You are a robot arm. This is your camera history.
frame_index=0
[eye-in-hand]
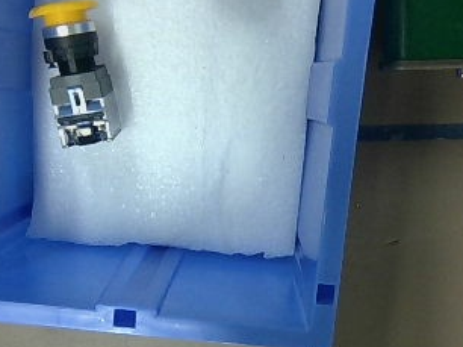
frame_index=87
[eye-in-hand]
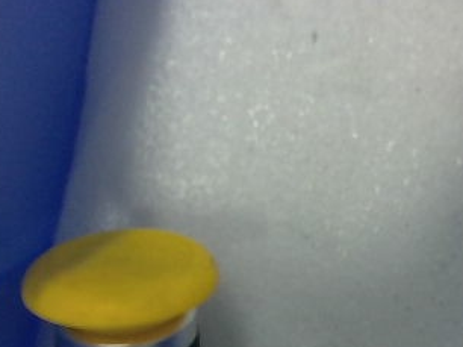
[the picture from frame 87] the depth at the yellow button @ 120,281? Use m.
Roughly 0.136 m.
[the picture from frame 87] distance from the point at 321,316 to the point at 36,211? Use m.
Roughly 0.071 m.
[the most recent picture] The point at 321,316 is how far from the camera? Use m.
Roughly 0.164 m.
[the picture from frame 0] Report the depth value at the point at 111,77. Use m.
Roughly 0.422 m.
